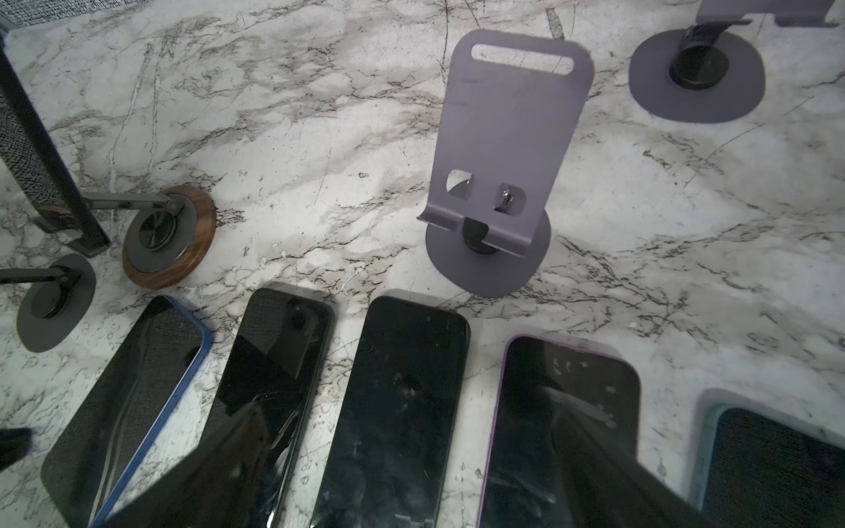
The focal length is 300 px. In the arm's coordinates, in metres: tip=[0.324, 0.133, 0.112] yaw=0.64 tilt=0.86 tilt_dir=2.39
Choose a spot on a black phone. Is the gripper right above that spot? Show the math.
Black phone: pixel (277, 356)
Where the gripper would land: (444, 406)
Error right in the picture ≈ -0.120 m
Error up in the picture ≈ 0.028 m
Picture right, in the arm's axes = (cos(yaw), sin(yaw)) = (cos(0.64), sin(0.64)) = (0.802, 0.597)
Picture up, in the arm's axes = (-sin(yaw), cos(yaw)) = (-0.597, 0.802)
Move = error right · picture right + error up · picture up = -0.120 · (0.802, 0.597) + 0.028 · (-0.597, 0.802) = (-0.113, -0.049) m
Target = tip + move = (0.324, 0.133) + (-0.113, -0.049) = (0.211, 0.084) m
Distance to move = √((-0.113)² + (-0.049)²) = 0.123 m
Lined up (within 0.02 m)? 0.123 ≥ 0.02, so no
